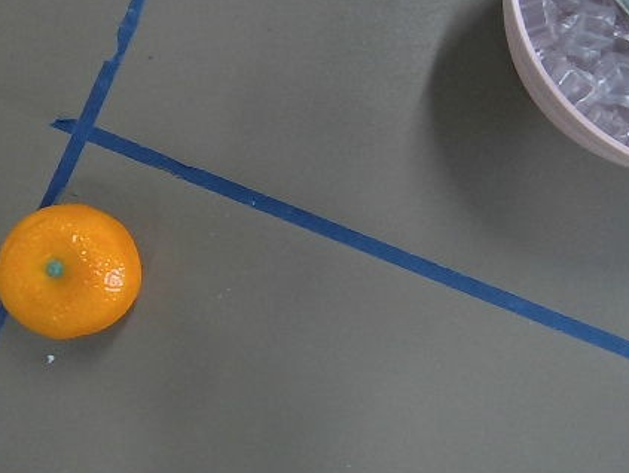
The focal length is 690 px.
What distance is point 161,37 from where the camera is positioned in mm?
422

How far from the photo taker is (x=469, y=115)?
418 millimetres

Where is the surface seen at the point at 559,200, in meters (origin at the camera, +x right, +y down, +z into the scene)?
(0.148, -0.022, 0.414)

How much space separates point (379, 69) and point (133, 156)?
0.160m

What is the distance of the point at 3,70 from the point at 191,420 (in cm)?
24.1

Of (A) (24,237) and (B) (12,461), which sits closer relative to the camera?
(A) (24,237)

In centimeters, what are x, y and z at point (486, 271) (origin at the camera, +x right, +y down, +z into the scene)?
(10.3, 2.1, 41.1)

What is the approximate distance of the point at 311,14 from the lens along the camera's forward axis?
42.3 cm

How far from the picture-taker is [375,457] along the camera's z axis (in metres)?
0.404

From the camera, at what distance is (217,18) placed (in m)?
0.423

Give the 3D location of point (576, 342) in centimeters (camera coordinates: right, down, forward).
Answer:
(15.5, 6.3, 40.9)

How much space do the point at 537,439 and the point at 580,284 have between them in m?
0.095

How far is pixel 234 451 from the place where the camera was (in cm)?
40.5

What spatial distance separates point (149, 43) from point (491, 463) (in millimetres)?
325

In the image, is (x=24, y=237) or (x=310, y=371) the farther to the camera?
(x=310, y=371)

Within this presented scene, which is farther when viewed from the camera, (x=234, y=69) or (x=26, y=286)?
(x=234, y=69)

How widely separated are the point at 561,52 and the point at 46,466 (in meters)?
0.374

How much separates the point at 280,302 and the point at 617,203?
0.696ft

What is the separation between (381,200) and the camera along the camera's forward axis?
0.415 meters

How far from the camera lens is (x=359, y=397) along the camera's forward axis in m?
0.407

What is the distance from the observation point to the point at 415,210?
0.414m
